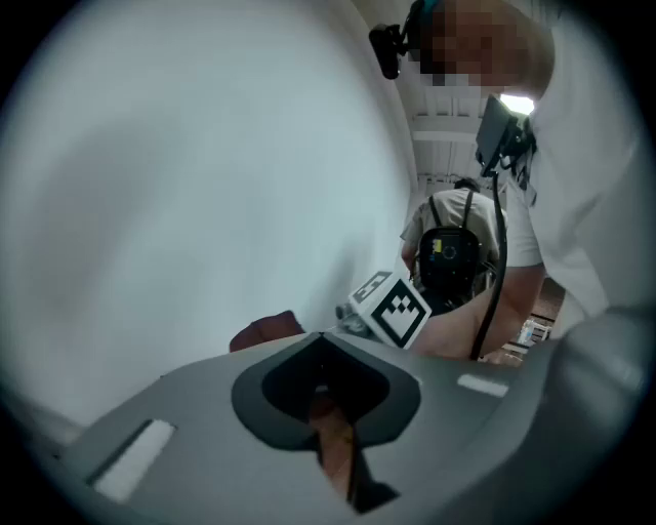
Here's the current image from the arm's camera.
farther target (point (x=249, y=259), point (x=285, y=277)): Point (x=285, y=277).
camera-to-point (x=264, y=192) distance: 0.457 metres.
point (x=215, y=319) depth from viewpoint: 0.406 metres.
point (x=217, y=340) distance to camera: 0.414 metres.
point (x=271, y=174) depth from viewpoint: 0.455 metres.
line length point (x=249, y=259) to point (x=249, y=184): 0.239 metres.
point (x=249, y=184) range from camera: 0.407 metres.
